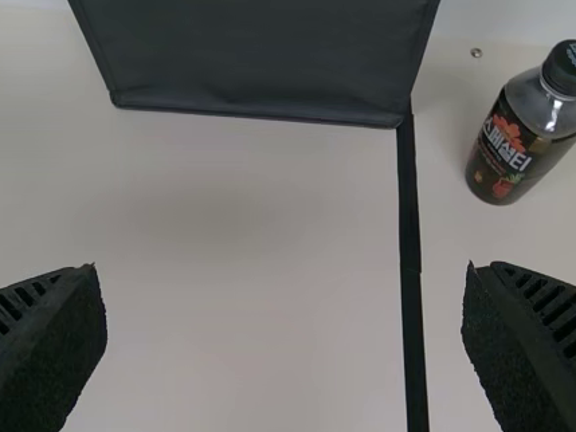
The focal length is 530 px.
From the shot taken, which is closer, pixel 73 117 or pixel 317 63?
pixel 317 63

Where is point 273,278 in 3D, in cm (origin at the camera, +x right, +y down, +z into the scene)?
(-1.2, 5.5, 46.0)

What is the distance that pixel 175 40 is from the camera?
46.7 cm

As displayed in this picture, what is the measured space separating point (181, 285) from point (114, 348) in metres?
0.074

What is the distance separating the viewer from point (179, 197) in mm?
496

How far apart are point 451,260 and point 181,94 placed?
0.304 meters

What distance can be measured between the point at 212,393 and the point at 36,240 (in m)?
0.209

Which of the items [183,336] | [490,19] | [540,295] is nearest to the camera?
[540,295]

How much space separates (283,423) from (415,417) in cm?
10.4

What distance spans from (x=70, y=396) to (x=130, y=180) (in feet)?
1.394

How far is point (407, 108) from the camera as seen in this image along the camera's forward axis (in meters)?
0.552

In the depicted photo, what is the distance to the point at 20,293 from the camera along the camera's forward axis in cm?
10.0

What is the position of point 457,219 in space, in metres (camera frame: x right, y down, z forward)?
(0.160, 0.003, 0.489)

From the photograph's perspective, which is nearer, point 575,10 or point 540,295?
point 540,295

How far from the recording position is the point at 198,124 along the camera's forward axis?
0.536 m

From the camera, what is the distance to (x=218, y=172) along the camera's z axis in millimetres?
510

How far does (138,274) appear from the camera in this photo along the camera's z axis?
46.1 centimetres

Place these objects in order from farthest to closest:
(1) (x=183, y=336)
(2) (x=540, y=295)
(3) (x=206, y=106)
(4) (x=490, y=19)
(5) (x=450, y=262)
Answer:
(4) (x=490, y=19), (3) (x=206, y=106), (5) (x=450, y=262), (1) (x=183, y=336), (2) (x=540, y=295)

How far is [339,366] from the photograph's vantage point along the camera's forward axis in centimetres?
42.4

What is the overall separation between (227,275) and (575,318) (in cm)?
39.0

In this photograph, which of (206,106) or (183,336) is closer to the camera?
(183,336)

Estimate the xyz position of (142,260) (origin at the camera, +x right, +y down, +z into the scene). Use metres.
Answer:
(-0.126, 0.040, 0.466)

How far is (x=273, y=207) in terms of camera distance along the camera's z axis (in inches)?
19.40
